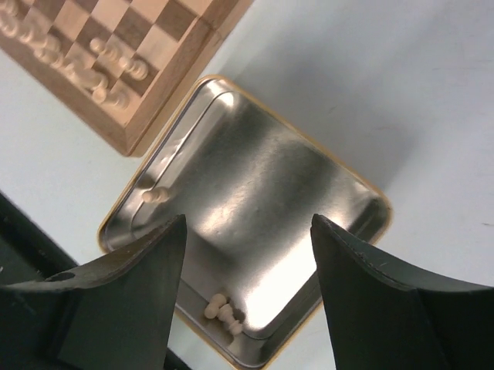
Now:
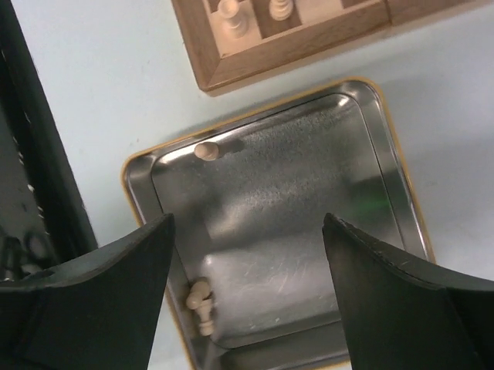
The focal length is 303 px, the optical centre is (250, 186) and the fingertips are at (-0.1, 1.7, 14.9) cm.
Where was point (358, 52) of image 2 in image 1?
[213, 60]
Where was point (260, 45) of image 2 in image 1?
[143, 102]
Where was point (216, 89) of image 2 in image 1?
[135, 149]
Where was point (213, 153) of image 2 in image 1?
[161, 195]
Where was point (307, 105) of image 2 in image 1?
[205, 118]
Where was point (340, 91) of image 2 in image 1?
[216, 93]
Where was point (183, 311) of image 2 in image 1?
[207, 324]
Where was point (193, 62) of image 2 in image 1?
[110, 142]
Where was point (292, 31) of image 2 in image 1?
[155, 79]
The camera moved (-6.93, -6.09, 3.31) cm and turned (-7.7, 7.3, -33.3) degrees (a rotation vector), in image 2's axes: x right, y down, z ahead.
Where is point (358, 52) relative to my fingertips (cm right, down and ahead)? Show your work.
Match in image 1: (213, 60)
Lens distortion: small
With the camera's turn undone = (213, 60) rotated by (7.7, -7.3, 33.3) degrees = (266, -1)
Disparity in x = 266 - 358 = -92 px
Pixels from centre = 266 - 250 = 16 px
Depth = (focal length * move right - pixels from centre * move ahead) / disparity = (303 * (-6.93) - 16 * 3.31) / (-92) = (-2099.79 - 52.96) / (-92) = -2152.75 / (-92) = 23.4 cm
Right of the camera: about 8.4 cm
Down from the camera: about -10.5 cm
From the fingertips = (right, down, depth) - fingertips = (8.4, -10.5, 23.4) - (-0.1, 1.7, 14.9) = (8.5, -12.2, 8.5) cm
If I closed now, would that point be between the fingertips? no
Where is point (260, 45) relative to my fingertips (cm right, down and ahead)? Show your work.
Match in image 1: (143, 102)
Lens distortion: small
With the camera's turn undone = (143, 102) rotated by (7.7, -7.3, 33.3) degrees = (176, -9)
Disparity in x = 176 - 260 = -84 px
Pixels from centre = 176 - 250 = -74 px
Depth = (focal length * move right - pixels from centre * move ahead) / disparity = (303 * (-6.93) - (-74) * 3.31) / (-84) = (-2099.79 - (-244.94)) / (-84) = -1854.85 / (-84) = 22.1 cm
Right of the camera = (x - centre x) * depth / focal length = (260 - 250) * 22.1 / 303 = 0.7 cm
Down from the camera = (y - centre y) * depth / focal length = (45 - 186) * 22.1 / 303 = -10.3 cm
From the fingertips = (right, down, depth) - fingertips = (0.7, -10.3, 22.1) - (-0.1, 1.7, 14.9) = (0.8, -12.0, 7.2) cm
If I closed now, would that point be between the fingertips? no
